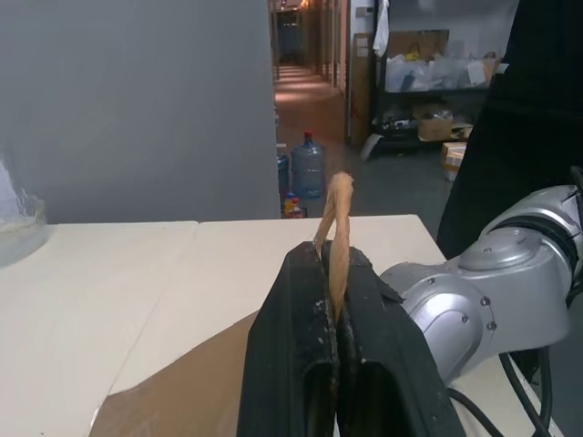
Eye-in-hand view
[request] What's the spatial distance between the surface at (194,269) and the surface at (292,328) (cm)? A rough figure will do. Tell me briefly.
[reply] About 47 cm.
[request] Estimate how far from the lens the surface at (544,243) is. Use cm. A rough figure will do. Tell me briefly.
[reply] Close to 21 cm.
[request] what is distance between the surface at (144,366) and the surface at (545,256)
Use cm. A rough figure will do. Tell me briefly.
[reply] That's roughly 35 cm.
[request] how far between the surface at (429,270) and the surface at (544,243)
Use cm. A rough figure will do. Tell me briefly.
[reply] About 8 cm apart.
[request] Check whether the distance from the camera to the surface at (429,270) is below 10 cm. Yes or no?
[reply] no
[request] What depth would a depth sensor at the camera report for the surface at (545,256) (cm)? A rough figure will do. Tell me briefly.
[reply] Around 20 cm.
[request] Between the surface at (194,269) and the surface at (487,349), which is further from where the shot was taken? Tell me briefly.
[reply] The surface at (194,269) is further away.
